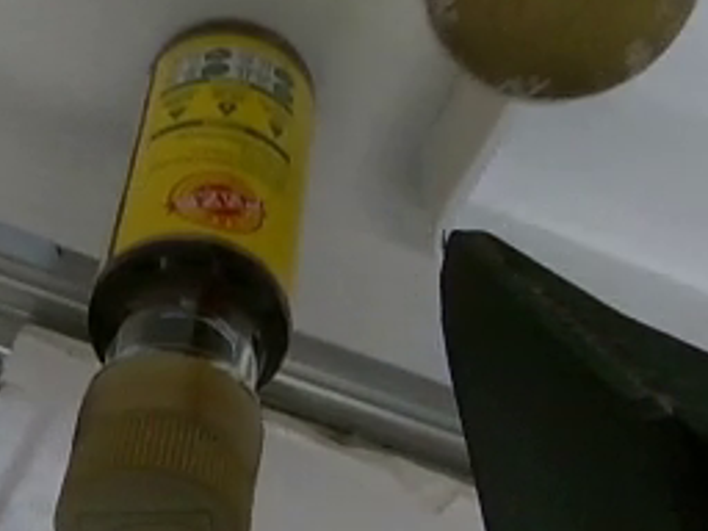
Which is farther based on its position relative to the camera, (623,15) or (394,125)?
(394,125)

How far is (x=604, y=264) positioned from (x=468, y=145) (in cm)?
6.9

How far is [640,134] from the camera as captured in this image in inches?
11.23

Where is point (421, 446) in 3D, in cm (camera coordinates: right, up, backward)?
(1.9, -5.5, -35.0)

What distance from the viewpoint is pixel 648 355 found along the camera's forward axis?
0.341ft

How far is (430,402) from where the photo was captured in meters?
0.340

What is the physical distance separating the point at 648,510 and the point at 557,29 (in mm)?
49

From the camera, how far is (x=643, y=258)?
12.07 inches

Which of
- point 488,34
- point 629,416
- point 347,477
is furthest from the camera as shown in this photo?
point 347,477

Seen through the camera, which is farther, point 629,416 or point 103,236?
point 103,236

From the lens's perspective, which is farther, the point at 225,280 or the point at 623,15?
the point at 225,280

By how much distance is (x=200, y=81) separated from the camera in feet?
0.777

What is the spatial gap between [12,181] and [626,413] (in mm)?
235

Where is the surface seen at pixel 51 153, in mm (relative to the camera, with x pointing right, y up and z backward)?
(-83, 30, -291)

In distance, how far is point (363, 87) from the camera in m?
0.281

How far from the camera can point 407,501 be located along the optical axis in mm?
355

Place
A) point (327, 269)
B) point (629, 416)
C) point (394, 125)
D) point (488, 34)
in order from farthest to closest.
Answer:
1. point (327, 269)
2. point (394, 125)
3. point (488, 34)
4. point (629, 416)

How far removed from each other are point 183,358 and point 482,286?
54 mm

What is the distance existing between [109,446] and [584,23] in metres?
0.087

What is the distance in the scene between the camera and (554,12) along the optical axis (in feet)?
0.372

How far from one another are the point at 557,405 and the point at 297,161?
133mm

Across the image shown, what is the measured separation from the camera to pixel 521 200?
0.969 ft

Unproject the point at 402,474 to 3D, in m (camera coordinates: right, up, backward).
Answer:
(0.013, -0.063, -0.349)
